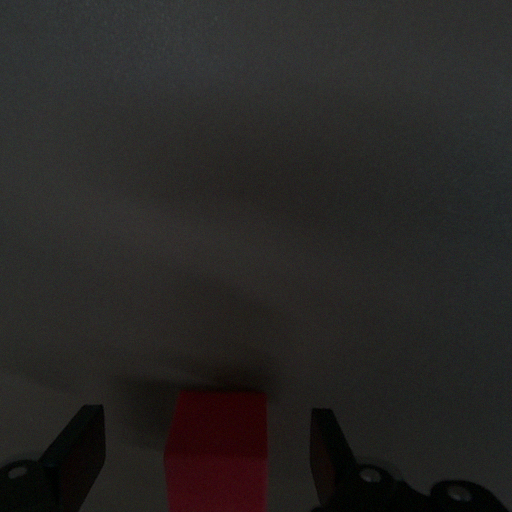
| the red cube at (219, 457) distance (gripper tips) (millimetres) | 34 |
